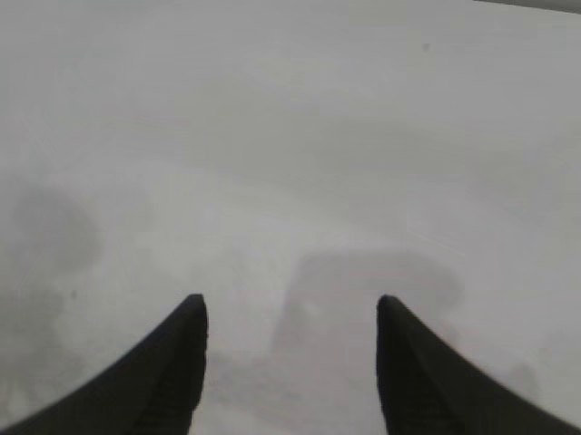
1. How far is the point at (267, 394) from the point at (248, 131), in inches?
6.0in
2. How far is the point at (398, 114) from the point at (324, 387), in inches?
6.2in
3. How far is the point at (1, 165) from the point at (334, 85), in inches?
9.0in
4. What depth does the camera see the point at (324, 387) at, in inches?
9.6in
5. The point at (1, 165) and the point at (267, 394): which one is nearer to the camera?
The point at (267, 394)
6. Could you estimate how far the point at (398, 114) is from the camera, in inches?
10.6in
